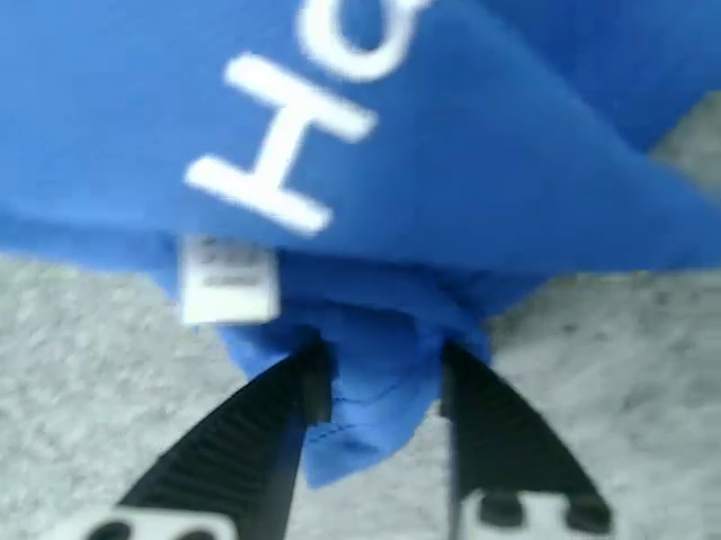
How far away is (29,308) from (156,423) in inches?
1.59

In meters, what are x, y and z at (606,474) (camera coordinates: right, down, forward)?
(0.063, 0.052, 0.130)

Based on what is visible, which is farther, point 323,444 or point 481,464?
point 323,444

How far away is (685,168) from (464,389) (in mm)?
65

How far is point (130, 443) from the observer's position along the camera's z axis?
131 mm

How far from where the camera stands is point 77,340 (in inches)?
4.77

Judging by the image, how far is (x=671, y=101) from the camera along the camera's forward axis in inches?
3.98

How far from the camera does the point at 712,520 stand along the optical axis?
0.13m

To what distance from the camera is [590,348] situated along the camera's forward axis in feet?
0.39

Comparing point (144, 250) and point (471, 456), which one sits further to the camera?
point (144, 250)

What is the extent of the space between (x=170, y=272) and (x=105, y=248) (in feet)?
0.05

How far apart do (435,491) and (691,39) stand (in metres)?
0.12

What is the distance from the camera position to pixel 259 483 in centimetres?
8.6

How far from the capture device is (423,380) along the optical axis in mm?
121

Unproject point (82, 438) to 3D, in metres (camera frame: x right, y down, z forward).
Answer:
(-0.071, 0.043, 0.131)

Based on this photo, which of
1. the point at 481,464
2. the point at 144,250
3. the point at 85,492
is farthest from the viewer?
the point at 85,492

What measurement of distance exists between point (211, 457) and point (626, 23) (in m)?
0.11

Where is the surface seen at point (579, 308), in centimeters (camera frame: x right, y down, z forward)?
(5.0, 0.8, 11.5)

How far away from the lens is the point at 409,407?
12.4 cm

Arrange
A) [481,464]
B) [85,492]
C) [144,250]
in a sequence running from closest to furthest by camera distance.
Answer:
[481,464]
[144,250]
[85,492]

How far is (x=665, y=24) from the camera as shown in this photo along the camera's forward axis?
0.314ft

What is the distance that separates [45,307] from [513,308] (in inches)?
4.28
